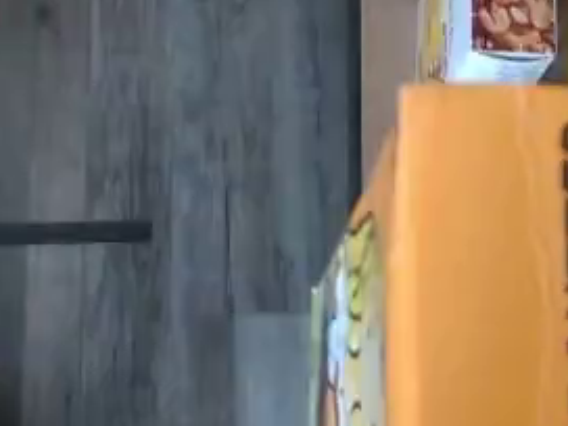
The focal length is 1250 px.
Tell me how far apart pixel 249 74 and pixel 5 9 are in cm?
22.1

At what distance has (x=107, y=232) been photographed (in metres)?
1.069

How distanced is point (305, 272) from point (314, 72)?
0.608 ft

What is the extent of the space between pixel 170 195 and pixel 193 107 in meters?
0.083

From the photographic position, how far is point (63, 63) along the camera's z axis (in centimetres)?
111.5

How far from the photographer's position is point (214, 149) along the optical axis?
1.100 metres

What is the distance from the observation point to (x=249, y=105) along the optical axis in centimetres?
111.5

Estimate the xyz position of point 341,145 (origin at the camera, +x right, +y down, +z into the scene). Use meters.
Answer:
(0.051, -0.060, 1.113)

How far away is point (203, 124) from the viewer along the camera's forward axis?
1.106 metres

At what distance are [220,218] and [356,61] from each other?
191 millimetres

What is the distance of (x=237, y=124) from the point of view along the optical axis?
110.8 centimetres

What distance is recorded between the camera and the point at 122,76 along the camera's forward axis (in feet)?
3.656

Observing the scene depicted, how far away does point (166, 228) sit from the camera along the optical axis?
3.524 ft

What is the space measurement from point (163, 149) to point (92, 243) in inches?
4.08

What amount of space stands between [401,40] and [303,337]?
26.2 centimetres

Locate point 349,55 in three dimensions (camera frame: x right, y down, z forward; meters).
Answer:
(0.059, -0.141, 1.135)

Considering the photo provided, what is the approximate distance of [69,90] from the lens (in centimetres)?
110.7

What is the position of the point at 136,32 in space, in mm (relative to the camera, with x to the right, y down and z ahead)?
(-130, -159, 1128)
